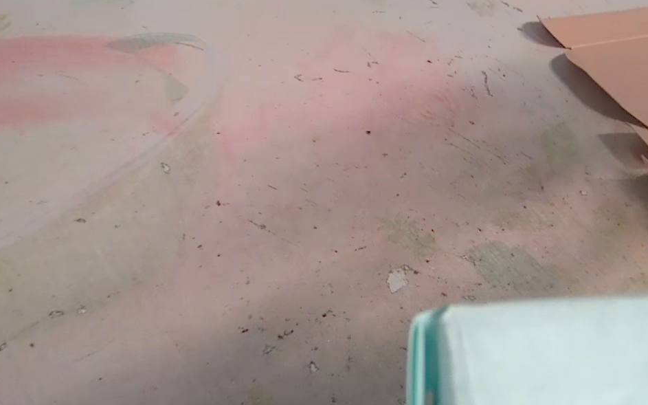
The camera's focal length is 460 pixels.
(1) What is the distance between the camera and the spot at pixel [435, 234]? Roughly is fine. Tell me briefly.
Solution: From the viewpoint of this photo, the spot at pixel [435, 234] is 0.26 meters away.
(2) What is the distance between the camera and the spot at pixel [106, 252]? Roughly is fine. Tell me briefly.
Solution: From the viewpoint of this photo, the spot at pixel [106, 252] is 0.25 meters away.
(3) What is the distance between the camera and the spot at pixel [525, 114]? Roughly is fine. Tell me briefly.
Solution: From the viewpoint of this photo, the spot at pixel [525, 114] is 0.33 meters away.
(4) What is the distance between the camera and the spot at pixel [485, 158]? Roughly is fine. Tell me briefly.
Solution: From the viewpoint of this photo, the spot at pixel [485, 158] is 0.30 meters away.
